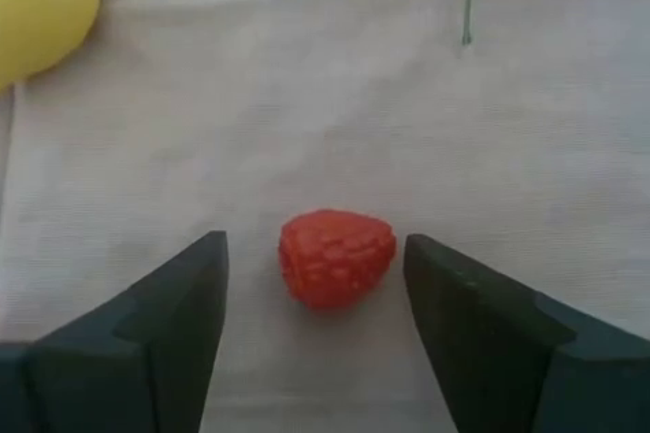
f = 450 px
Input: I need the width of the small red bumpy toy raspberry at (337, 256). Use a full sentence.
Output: The width of the small red bumpy toy raspberry at (337, 256) is 28 mm.
